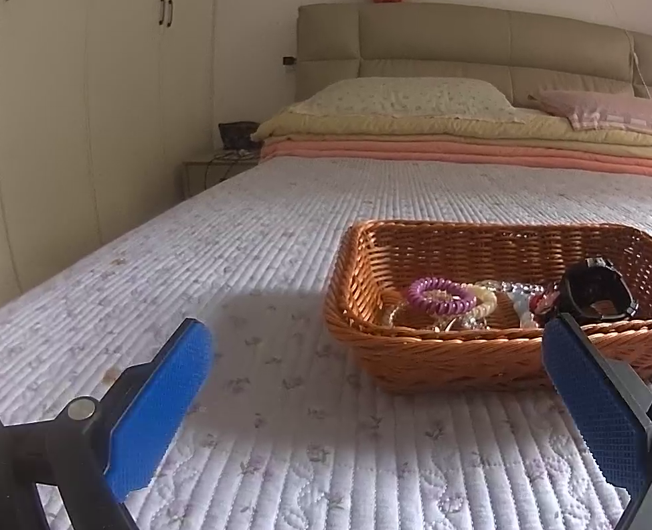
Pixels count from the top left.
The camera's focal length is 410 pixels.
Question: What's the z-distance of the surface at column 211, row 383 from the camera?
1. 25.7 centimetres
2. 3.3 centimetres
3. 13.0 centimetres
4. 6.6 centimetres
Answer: 1

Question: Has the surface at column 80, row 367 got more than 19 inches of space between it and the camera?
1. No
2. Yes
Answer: 1

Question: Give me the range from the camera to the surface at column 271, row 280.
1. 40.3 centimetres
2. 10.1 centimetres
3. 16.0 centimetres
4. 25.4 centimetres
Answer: 1

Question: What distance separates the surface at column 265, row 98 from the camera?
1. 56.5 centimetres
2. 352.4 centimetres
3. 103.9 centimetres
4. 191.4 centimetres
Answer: 4

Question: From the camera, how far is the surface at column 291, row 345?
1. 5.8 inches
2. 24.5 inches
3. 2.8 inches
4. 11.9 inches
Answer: 4

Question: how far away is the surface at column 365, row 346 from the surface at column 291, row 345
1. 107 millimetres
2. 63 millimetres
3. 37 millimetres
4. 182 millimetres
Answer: 1

